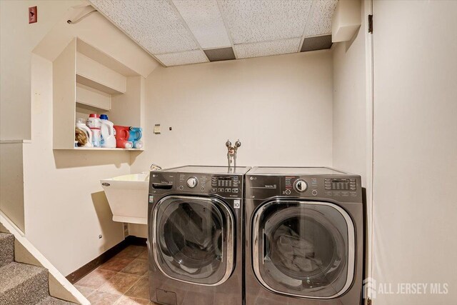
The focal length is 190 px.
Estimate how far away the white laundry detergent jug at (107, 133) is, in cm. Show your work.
Opposite edges: (106, 114), (107, 148)
Real size ~ 34.8 cm
Size in the image = sqrt((107 - 106)**2 + (148 - 114)**2) = 34 px
Distance = focal length * real size / size in the image = 190 * 34.8 / 34 = 194.5 cm
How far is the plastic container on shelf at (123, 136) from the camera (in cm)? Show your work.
Opposite edges: (121, 125), (124, 148)
Real size ~ 26.0 cm
Size in the image = sqrt((124 - 121)**2 + (148 - 125)**2) = 23 px
Distance = focal length * real size / size in the image = 190 * 26.0 / 23 = 214.8 cm
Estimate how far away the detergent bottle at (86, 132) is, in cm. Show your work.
Opposite edges: (82, 118), (83, 147)
Real size ~ 26.2 cm
Size in the image = sqrt((83 - 82)**2 + (147 - 118)**2) = 29 px
Distance = focal length * real size / size in the image = 190 * 26.2 / 29 = 171.7 cm
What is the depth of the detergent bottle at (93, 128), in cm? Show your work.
Opposite edges: (93, 113), (93, 147)
Real size ~ 32.5 cm
Size in the image = 147 - 113 = 34 px
Distance = focal length * real size / size in the image = 190 * 32.5 / 34 = 181.6 cm
